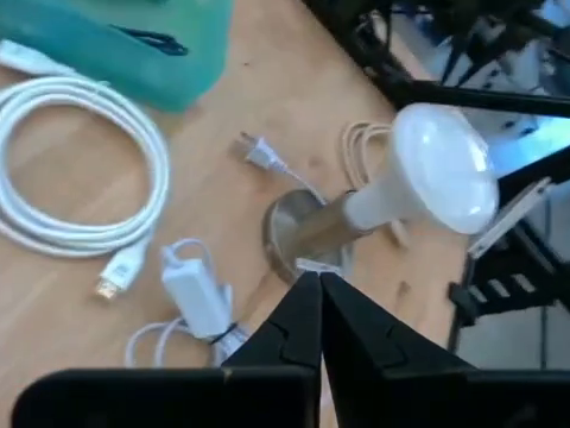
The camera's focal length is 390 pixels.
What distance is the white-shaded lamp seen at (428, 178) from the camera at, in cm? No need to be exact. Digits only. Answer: 23
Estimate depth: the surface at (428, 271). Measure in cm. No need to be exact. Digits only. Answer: 47
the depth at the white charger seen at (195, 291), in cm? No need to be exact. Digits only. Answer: 24
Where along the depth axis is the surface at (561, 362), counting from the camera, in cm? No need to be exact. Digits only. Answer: 230
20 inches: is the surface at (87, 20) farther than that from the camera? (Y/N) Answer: N
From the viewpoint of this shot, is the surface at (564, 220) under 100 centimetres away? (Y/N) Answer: N
